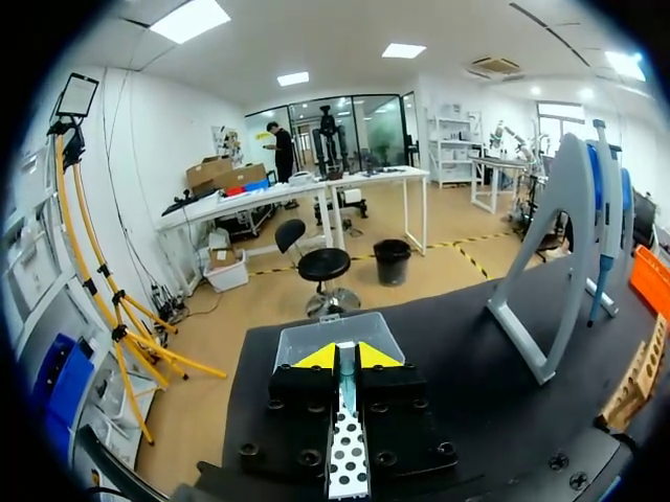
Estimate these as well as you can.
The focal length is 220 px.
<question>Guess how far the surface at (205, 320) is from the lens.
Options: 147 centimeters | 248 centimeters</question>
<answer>147 centimeters</answer>
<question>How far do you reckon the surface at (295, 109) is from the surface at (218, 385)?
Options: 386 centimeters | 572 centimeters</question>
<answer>572 centimeters</answer>
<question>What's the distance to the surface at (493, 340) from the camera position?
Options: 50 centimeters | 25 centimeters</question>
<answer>25 centimeters</answer>
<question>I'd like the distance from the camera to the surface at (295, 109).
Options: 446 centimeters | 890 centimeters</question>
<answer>446 centimeters</answer>
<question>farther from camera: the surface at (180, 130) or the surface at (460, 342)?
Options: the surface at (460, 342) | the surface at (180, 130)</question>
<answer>the surface at (180, 130)</answer>
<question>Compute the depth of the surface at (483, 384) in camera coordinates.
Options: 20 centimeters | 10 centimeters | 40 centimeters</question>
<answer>20 centimeters</answer>
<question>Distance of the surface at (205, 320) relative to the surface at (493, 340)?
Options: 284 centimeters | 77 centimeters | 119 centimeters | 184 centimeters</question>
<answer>184 centimeters</answer>
